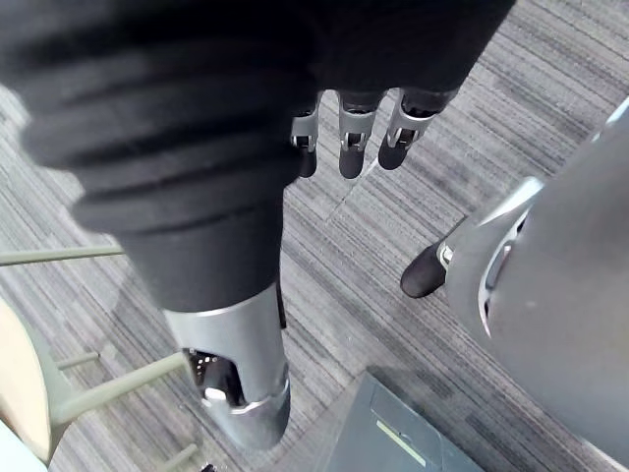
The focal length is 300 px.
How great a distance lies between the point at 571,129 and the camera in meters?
0.477

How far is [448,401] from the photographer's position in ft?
1.830

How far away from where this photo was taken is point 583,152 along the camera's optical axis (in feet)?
0.333

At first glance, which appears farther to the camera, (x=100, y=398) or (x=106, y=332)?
(x=106, y=332)

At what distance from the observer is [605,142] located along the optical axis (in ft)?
0.297

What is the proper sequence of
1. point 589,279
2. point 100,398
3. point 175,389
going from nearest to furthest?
1. point 589,279
2. point 100,398
3. point 175,389

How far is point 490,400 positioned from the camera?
53.4 centimetres

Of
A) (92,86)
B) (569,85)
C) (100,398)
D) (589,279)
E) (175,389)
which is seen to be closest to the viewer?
(92,86)

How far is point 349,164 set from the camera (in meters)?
0.194

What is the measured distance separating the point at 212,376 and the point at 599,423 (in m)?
0.126

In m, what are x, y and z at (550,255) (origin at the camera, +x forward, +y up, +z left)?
(0.105, -0.003, -0.087)

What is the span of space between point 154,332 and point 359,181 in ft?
2.121

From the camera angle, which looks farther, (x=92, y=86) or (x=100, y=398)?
(x=100, y=398)

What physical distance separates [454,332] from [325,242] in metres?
0.296

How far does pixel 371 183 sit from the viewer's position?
1.926 feet

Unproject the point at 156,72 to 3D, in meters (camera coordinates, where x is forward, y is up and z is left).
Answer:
(0.039, 0.023, 0.020)

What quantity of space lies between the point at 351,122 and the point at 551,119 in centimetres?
53.0

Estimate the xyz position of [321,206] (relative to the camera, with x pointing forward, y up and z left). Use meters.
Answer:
(0.622, 0.086, -0.033)

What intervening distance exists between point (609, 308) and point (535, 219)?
3.9cm

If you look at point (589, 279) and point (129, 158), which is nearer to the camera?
point (129, 158)

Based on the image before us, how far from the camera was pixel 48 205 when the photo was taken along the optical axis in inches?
35.13

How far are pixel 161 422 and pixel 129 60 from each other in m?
0.978

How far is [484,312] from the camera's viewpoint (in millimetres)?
158
